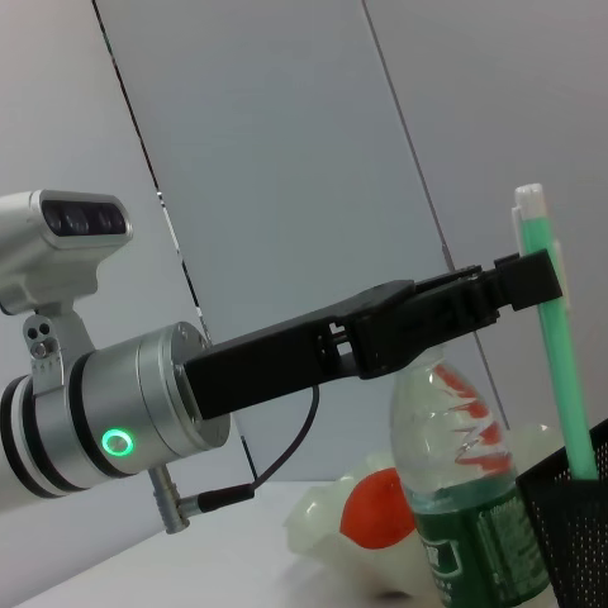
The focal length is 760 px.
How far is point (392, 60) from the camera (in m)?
0.650
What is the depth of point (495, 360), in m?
0.649
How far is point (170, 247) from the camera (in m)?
0.973
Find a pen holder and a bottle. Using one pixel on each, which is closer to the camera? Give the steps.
Pen holder: at (594, 526), depth: about 29.3 cm
Bottle: at (450, 452), depth: about 38.5 cm
Depths: 29.3 < 38.5
Closer to the camera: pen holder
